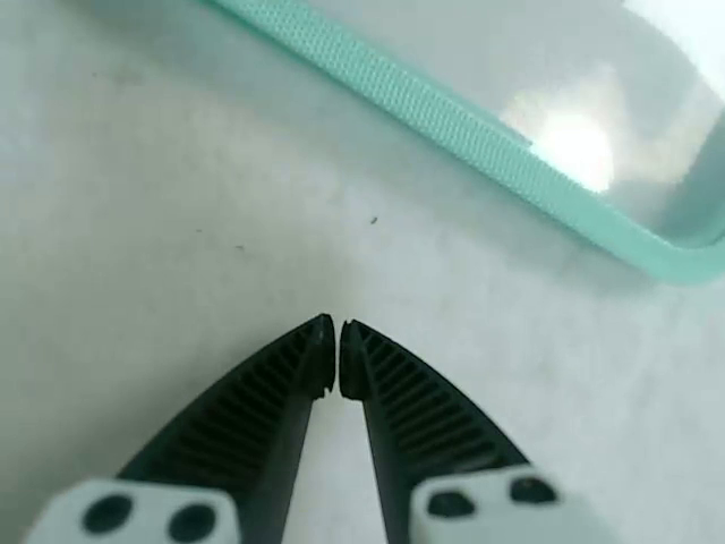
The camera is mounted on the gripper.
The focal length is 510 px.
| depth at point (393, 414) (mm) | 101 |
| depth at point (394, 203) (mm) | 154 |
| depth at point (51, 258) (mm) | 146 |
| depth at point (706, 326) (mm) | 159 |
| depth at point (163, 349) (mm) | 147 |
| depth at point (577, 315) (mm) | 156 |
